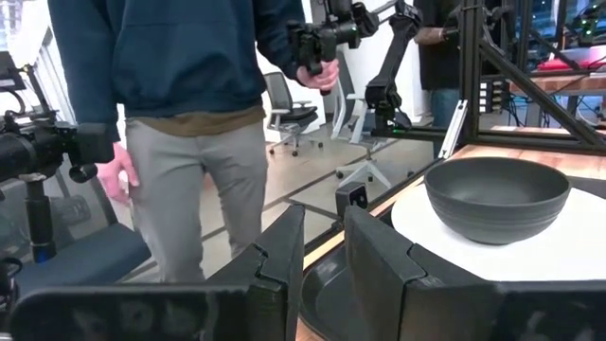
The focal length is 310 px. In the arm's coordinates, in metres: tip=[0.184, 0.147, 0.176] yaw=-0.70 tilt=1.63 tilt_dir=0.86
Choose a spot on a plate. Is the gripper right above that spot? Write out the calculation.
Plate: at (568, 260)
Going straight down, the gripper lands: below the image
Error right in the image ≈ 0.248 m
Error up in the image ≈ 0.191 m
Image right, in the arm's axes = (cos(yaw), sin(yaw)) = (cos(-0.70), sin(-0.70)) = (0.765, -0.644)
Image up, in the arm's axes = (-sin(yaw), cos(yaw)) = (0.644, 0.765)
Move = error right * image right + error up * image up = 0.248 * (0.765, -0.644) + 0.191 * (0.644, 0.765) = (0.313, -0.014) m
Target = tip + move = (0.184, 0.147) + (0.313, -0.014) = (0.497, 0.133) m
Length of the move = sqrt(0.313^2 + (-0.014)^2) = 0.313 m
Lined up (within 0.02 m)? 0.313 >= 0.02, so no
